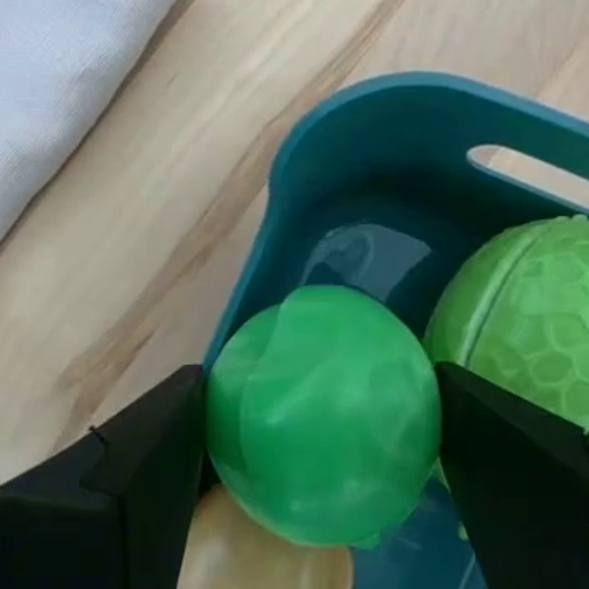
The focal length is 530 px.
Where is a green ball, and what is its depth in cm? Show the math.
Pixel: (320, 393)
Opposite edges: (323, 286), (323, 545)
Apparent size = 545 - 286 = 259 px
Real size ~ 4.2 cm
Distance from the camera = focal length * real size / apparent size = 530 * 4.2 / 259 = 8.6 cm
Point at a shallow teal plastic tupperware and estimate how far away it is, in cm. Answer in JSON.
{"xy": [386, 207], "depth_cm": 13.5}
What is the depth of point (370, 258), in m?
0.138
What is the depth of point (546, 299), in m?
0.098
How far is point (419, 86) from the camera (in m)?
0.089
